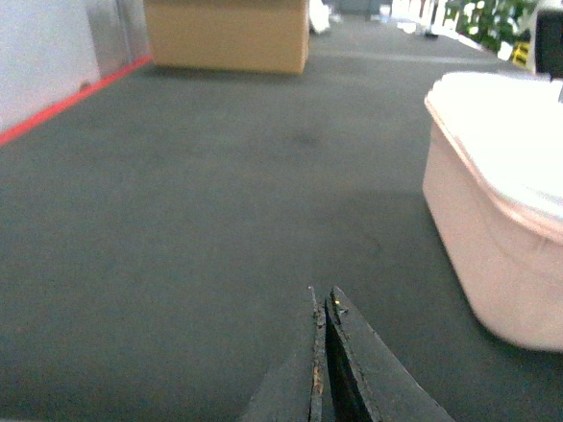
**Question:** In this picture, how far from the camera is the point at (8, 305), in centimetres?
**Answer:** 37.0 centimetres

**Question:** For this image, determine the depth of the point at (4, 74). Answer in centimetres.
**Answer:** 75.1 centimetres

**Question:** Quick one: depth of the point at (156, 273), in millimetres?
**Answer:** 410 millimetres

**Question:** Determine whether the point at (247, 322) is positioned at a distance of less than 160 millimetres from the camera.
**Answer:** no

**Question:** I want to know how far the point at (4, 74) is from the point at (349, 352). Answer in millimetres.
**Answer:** 917 millimetres

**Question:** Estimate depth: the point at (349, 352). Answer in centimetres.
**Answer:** 7.3 centimetres

